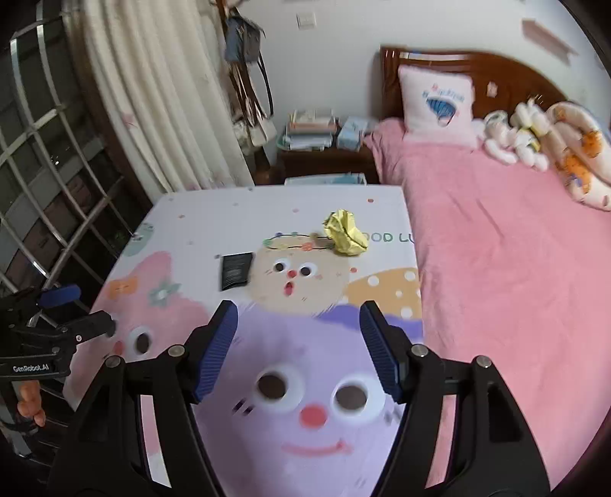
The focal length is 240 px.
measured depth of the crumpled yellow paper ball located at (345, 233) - 37.5 centimeters
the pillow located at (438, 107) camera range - 77.7 centimeters
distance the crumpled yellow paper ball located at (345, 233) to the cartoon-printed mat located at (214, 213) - 34.5 centimeters
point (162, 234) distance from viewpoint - 54.5 centimeters
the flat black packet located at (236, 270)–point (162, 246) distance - 25.0 centimeters
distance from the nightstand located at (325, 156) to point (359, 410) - 99.1 centimeters
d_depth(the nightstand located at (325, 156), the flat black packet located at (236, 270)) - 61.4 centimeters
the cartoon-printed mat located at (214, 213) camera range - 55.7 centimeters
